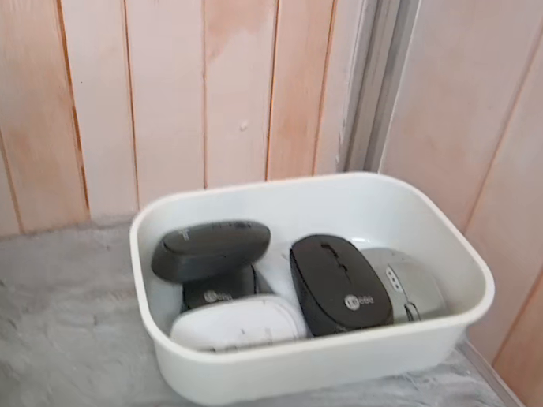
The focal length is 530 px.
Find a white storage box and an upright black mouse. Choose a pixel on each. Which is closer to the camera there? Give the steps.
White storage box: pixel (284, 373), depth ≈ 34.2 cm
Upright black mouse: pixel (330, 285), depth ≈ 37.8 cm
Depths: 34.2 < 37.8
Answer: white storage box
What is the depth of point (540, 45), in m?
0.365
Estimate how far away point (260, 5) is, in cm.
46.7
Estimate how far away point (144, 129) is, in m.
0.499
